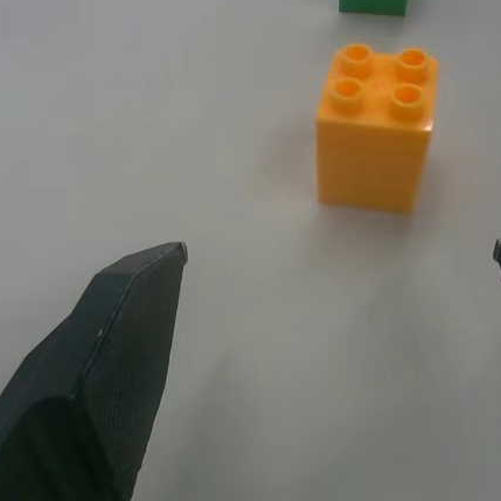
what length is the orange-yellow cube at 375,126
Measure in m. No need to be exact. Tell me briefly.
The estimated length of the orange-yellow cube at 375,126 is 0.05 metres.

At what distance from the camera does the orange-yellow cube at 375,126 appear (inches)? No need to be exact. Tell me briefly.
The distance between the lens and the orange-yellow cube at 375,126 is 5 inches.

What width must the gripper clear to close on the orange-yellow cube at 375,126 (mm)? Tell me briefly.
Width-wise, the orange-yellow cube at 375,126 comes in at 31 millimetres.

